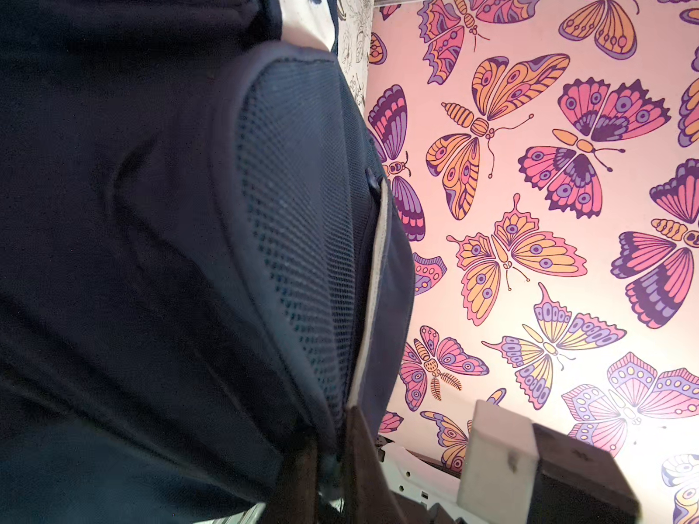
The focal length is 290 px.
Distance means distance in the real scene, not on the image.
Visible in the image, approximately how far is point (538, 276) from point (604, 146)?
0.252 m

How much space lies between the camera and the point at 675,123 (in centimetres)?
54.8

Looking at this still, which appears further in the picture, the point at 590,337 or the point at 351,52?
the point at 590,337

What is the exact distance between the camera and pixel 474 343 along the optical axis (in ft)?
2.292

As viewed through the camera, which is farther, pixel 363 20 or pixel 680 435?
pixel 680 435

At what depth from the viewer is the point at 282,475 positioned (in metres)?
0.066

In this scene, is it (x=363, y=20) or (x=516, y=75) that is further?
(x=516, y=75)

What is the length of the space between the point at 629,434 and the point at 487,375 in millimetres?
270

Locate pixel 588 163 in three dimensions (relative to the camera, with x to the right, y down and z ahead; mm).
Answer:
(452, -176, 589)

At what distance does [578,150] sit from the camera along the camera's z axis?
59.0 cm

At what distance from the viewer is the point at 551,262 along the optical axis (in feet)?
2.072

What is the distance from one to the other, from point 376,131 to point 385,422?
2.274 ft

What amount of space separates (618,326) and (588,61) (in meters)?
0.474

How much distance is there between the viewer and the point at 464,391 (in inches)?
28.40

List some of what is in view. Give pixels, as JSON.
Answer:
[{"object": "mesh side pocket", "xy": [299, 236]}]

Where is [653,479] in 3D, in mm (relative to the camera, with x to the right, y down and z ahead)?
(604, 406, 642)

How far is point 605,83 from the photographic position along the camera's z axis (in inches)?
22.20

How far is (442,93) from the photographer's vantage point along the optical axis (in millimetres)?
639
